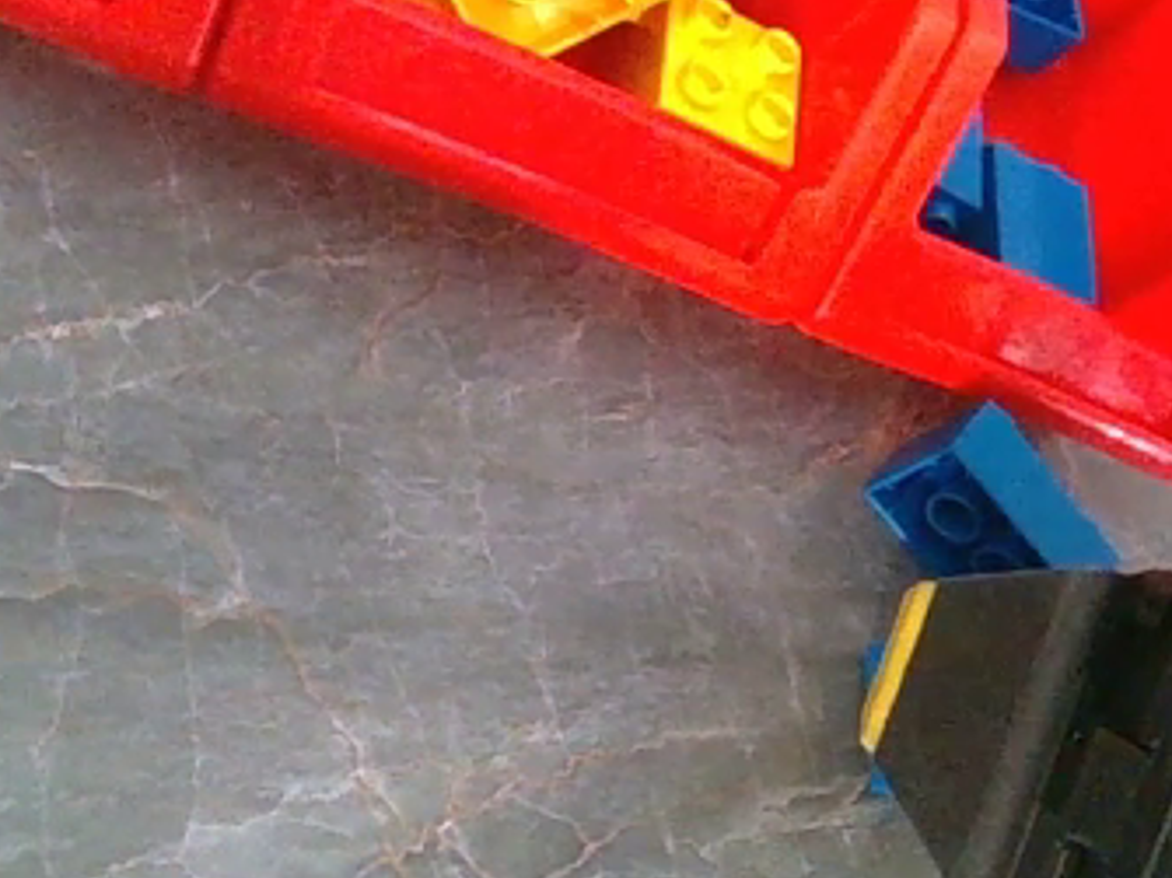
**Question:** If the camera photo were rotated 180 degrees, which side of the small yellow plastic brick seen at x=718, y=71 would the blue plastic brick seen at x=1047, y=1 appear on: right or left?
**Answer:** left

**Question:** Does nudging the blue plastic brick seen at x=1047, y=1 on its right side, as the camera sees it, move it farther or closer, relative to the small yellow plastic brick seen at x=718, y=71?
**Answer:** closer

